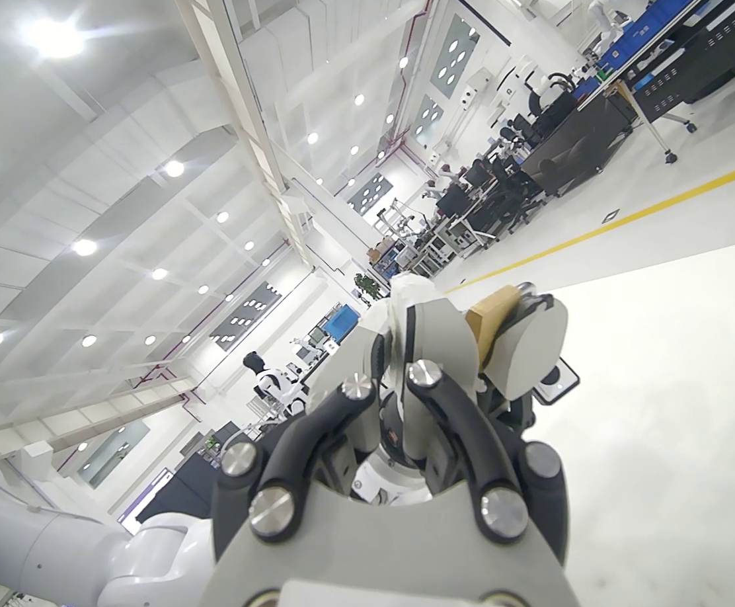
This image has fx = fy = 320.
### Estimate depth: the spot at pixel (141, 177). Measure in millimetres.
3251

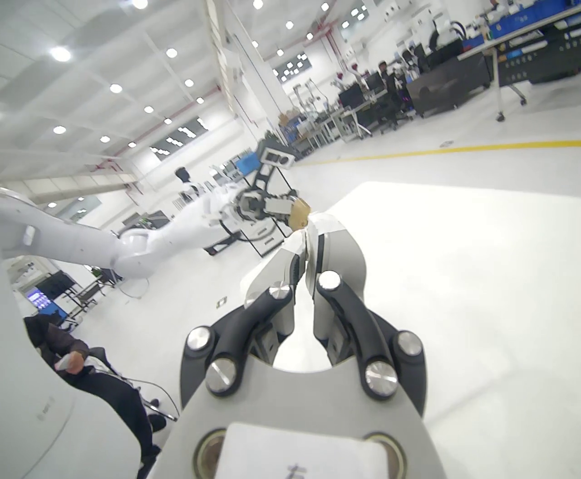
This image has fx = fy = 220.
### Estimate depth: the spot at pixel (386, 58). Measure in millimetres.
4977

